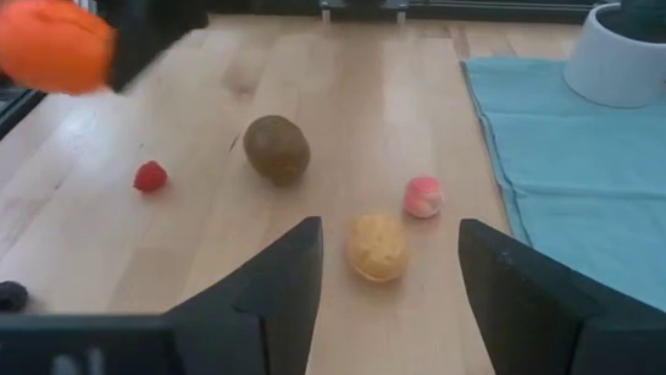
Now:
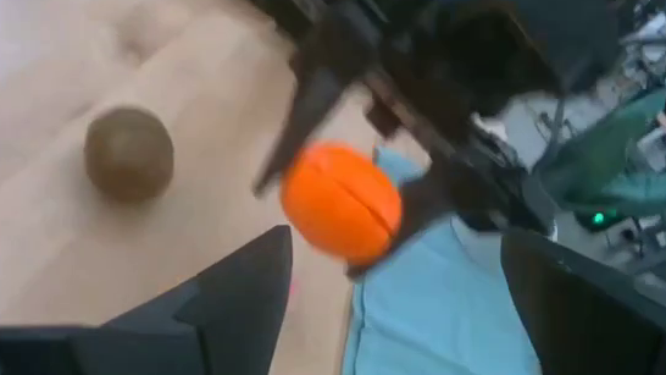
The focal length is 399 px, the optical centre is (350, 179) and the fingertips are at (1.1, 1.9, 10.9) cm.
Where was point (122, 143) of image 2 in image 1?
[265, 140]
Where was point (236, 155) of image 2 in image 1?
[350, 120]
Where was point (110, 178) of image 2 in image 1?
[271, 167]
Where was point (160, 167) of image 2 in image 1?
[298, 144]
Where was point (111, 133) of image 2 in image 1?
[256, 138]
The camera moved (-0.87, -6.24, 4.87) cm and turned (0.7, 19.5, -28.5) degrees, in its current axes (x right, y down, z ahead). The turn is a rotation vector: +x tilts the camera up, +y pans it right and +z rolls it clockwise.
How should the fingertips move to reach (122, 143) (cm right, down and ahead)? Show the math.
Match in image 1: (265, 140)
Lens distortion: small
Corrected for the turn = (265, 140) rotated by (-0.7, -19.5, 28.5) degrees = (146, 63)
Shift in y = 63 - 143 = -80 px
Pixels from centre = 63 - 179 = -116 px
Depth = (focal length * move down - pixels from centre * move ahead) / shift = (399 * (-6.24) - (-116) * 4.87) / (-80) = (-2489.76 - (-564.92)) / (-80) = -1924.84 / (-80) = 24.1 cm
Right of the camera: about -14.0 cm
Down from the camera: about -2.2 cm
From the fingertips = (right, down, depth) - fingertips = (-14.0, -2.2, 24.1) - (1.1, 1.9, 10.9) = (-15.1, -4.1, 13.2) cm
Between the fingers? no
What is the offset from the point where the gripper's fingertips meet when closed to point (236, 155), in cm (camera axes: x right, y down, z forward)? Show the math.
Match in image 1: (350, 120)
Lens distortion: small
Corrected for the turn = (350, 120) rotated by (-0.7, -19.5, 28.5) degrees = (244, 95)
Shift in y = 95 - 155 = -60 px
Pixels from centre = 95 - 179 = -84 px
Depth = (focal length * move down - pixels from centre * move ahead) / shift = (399 * (-6.24) - (-84) * 4.87) / (-60) = (-2489.76 - (-409.08)) / (-60) = -2080.68 / (-60) = 34.7 cm
Right of the camera = (x - centre x) * depth / focal length = (236 - 350) * 34.7 / 399 = -9.9 cm
Down from the camera = (y - centre y) * depth / focal length = (155 - 179) * 34.7 / 399 = -2.1 cm
From the fingertips = (right, down, depth) - fingertips = (-9.9, -2.1, 34.7) - (1.1, 1.9, 10.9) = (-11.0, -4.0, 23.8) cm
Between the fingers? no
